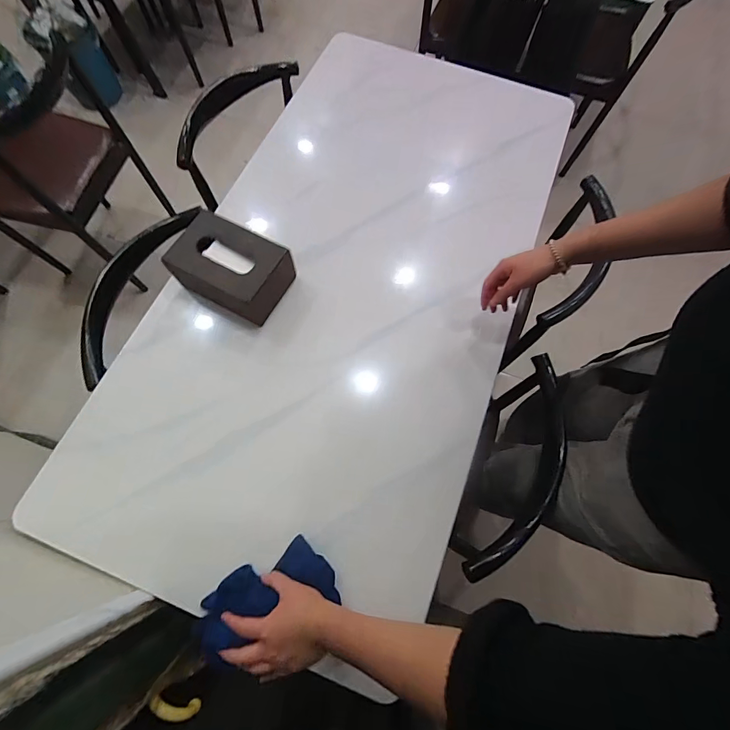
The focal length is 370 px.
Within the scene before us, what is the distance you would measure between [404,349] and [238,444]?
1.009ft

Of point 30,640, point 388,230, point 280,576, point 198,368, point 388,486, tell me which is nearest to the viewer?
point 30,640

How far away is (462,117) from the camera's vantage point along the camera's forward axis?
887 millimetres

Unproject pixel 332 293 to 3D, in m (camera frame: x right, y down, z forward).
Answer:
(-0.059, -0.128, 0.671)

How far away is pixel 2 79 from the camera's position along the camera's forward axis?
4.557ft

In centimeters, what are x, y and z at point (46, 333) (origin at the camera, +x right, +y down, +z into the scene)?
(-111.3, -11.0, 132.4)

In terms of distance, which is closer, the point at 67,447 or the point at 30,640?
the point at 30,640

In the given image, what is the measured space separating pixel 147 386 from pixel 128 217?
126.7 centimetres

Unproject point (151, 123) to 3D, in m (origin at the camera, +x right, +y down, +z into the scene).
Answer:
(-0.913, -1.033, 1.599)

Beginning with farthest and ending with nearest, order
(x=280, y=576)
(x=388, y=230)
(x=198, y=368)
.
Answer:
1. (x=388, y=230)
2. (x=198, y=368)
3. (x=280, y=576)

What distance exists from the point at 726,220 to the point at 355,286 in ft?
1.635

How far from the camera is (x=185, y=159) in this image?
0.827m

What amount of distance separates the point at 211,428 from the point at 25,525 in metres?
0.270

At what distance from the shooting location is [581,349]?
1.463 metres

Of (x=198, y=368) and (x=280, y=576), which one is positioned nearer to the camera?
(x=280, y=576)

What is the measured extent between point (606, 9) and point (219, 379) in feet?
5.583

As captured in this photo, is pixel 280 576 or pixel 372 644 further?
pixel 280 576

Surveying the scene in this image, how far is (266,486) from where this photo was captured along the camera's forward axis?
556 mm

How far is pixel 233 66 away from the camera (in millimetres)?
1806

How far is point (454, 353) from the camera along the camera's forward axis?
2.100 feet

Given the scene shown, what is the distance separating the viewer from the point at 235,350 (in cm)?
62.1

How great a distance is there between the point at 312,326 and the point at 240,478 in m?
0.266

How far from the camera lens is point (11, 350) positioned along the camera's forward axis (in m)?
1.292
